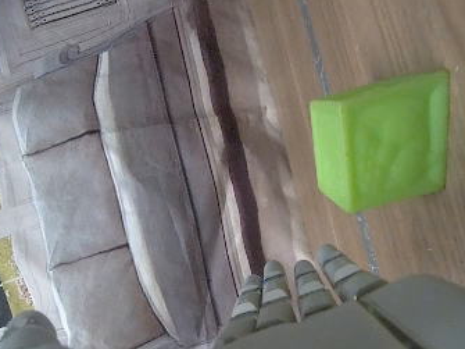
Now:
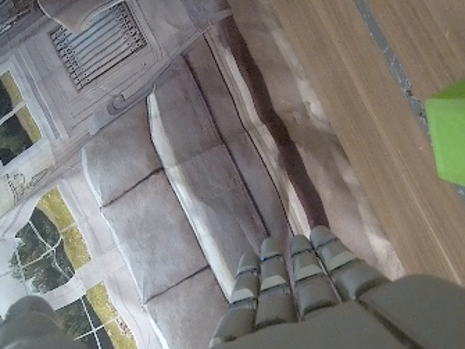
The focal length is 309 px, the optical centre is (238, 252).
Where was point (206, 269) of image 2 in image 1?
[124, 247]
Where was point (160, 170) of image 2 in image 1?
[95, 132]
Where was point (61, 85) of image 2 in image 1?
[14, 17]
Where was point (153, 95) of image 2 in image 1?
[107, 53]
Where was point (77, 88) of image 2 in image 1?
[30, 25]
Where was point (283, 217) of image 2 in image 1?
[217, 214]
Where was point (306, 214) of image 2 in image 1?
[239, 217]
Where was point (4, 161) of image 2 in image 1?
out of view
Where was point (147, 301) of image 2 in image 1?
[54, 267]
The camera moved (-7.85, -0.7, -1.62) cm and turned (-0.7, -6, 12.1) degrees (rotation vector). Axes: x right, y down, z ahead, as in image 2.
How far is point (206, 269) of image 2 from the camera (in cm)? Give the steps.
In image 1: (124, 247)
Lens distortion: small
Corrected for the turn = (124, 247) rotated by (0.7, 6, -12.1) degrees = (160, 263)
Parallax in x = 160 - 206 = -46 px
Pixels from centre = 160 - 238 = -78 px
Depth = (focal length * move right - pixels from centre * move ahead) / parallax = (309 * (-7.85) - (-78) * (-1.62)) / (-46) = (-2425.65 - 126.36) / (-46) = -2552.01 / (-46) = 55.5 cm
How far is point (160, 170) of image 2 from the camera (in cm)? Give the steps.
In image 1: (95, 132)
Lens distortion: small, but non-square pixels can throw off triangulation
Depth by eye ≈ 56.5 cm
